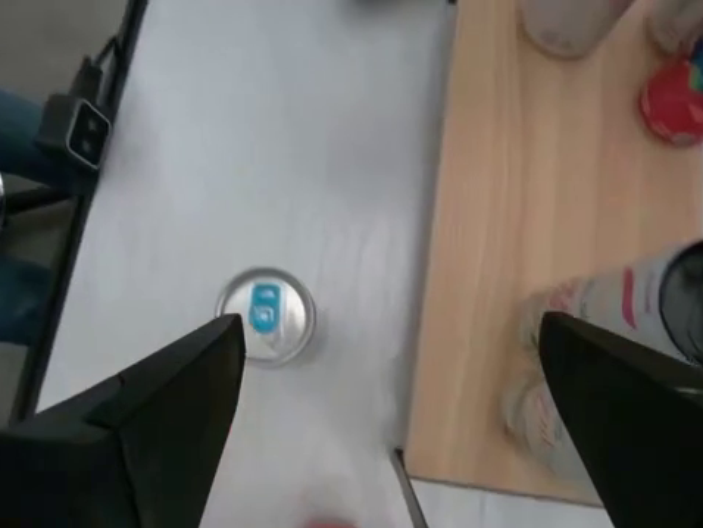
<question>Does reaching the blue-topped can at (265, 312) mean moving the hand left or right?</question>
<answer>Left</answer>
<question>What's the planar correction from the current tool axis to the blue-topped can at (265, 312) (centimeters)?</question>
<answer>5.4 centimetres to the left, 5.3 centimetres down</answer>
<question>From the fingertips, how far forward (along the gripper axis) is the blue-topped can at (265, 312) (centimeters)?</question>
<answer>12.5 centimetres</answer>
